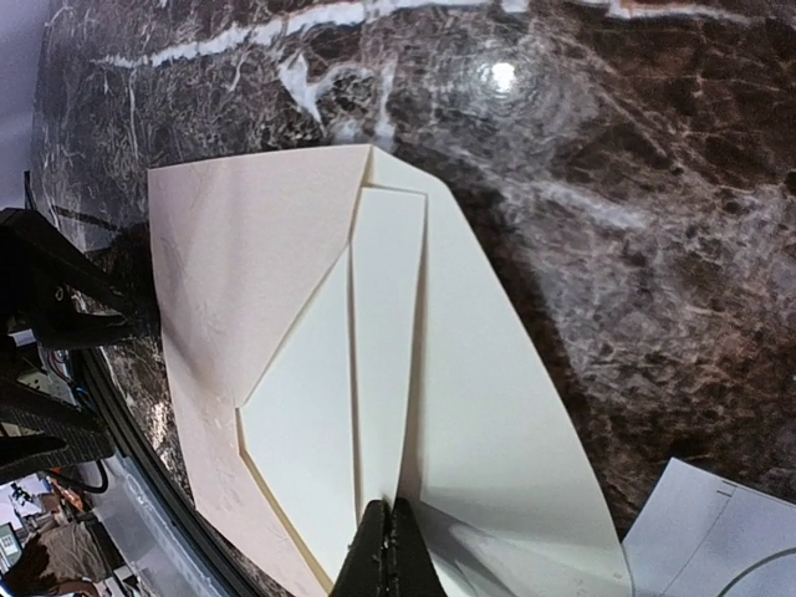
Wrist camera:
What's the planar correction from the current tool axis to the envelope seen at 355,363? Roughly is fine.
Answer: left by 1 cm, up by 4 cm
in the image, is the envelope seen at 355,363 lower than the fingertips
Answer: no
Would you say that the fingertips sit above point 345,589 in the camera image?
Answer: yes
